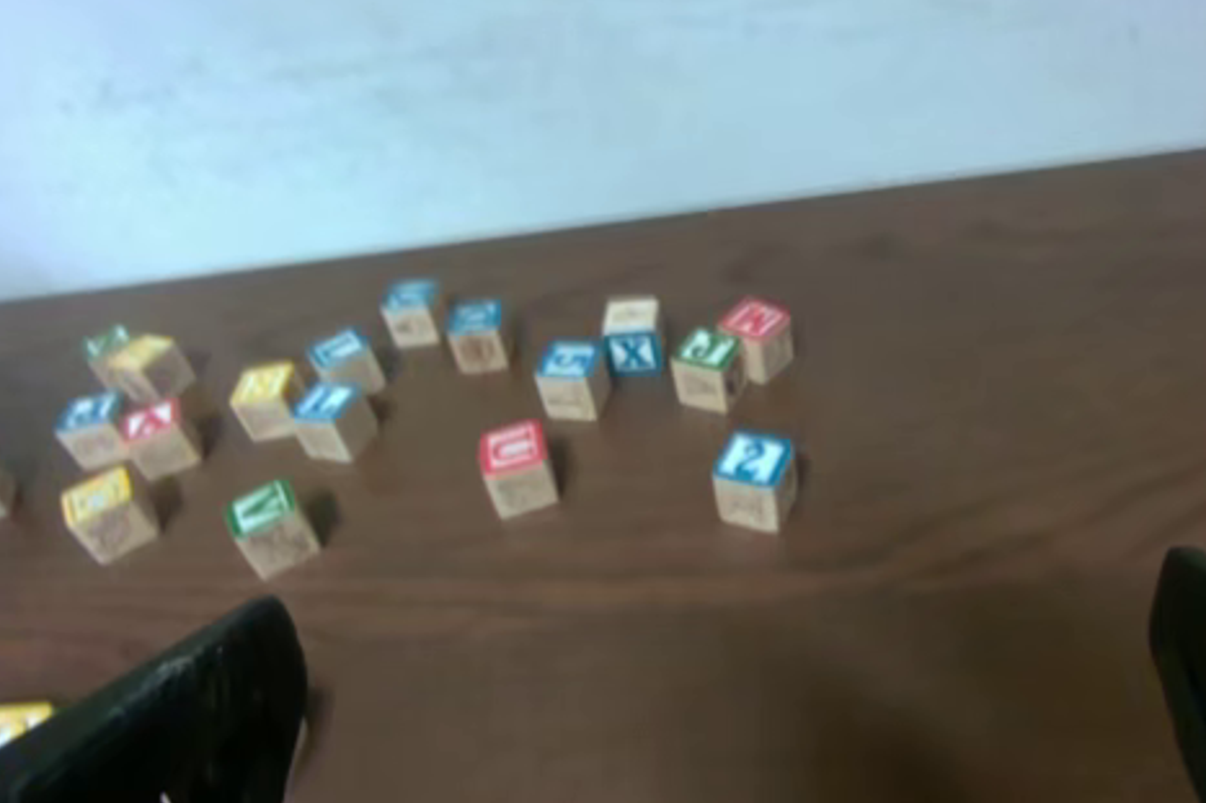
- The green block @ (262, 504) and the yellow-faced wooden cube @ (269, 393): which of them is farther from the lens?
- the yellow-faced wooden cube
- The yellow-faced wooden cube @ (269, 393) less wide than 3.3 inches?
- yes
